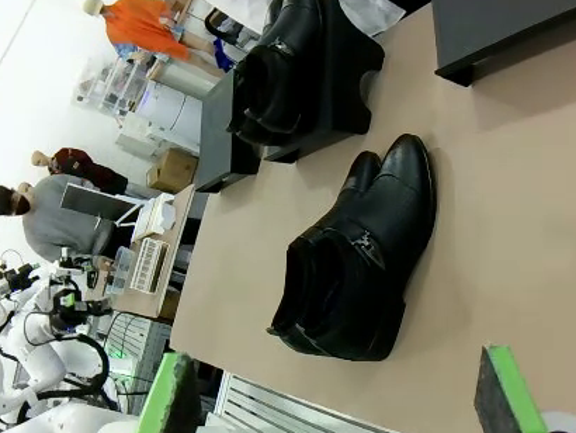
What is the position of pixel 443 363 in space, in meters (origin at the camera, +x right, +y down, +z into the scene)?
(0.152, 0.145, 0.470)

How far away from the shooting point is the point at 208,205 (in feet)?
4.37

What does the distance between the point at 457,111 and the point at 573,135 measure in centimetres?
18.2

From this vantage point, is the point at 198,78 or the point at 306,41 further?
the point at 198,78

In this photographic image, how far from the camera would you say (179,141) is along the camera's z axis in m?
5.29

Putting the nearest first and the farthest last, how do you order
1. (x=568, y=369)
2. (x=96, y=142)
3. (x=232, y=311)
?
(x=568, y=369) → (x=232, y=311) → (x=96, y=142)

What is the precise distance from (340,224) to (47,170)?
5.06m

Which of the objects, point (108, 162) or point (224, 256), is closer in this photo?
point (224, 256)

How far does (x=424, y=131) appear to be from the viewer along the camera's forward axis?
624mm

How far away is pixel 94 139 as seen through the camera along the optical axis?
524.6cm

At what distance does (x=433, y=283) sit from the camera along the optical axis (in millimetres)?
521

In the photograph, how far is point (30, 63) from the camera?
4.92 meters

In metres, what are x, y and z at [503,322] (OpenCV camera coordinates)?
(0.194, 0.096, 0.424)

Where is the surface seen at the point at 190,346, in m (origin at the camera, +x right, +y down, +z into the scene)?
(-0.220, 0.288, 1.096)

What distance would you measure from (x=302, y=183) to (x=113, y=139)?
4.96 m

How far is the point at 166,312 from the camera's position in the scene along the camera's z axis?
2.18m

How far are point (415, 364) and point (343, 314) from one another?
0.09 meters

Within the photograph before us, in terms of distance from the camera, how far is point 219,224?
120.2 cm

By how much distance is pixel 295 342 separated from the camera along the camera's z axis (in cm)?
58.2

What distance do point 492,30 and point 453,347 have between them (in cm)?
31.7

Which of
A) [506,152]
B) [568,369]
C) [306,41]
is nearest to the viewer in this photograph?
[568,369]

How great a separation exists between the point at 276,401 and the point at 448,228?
613 millimetres
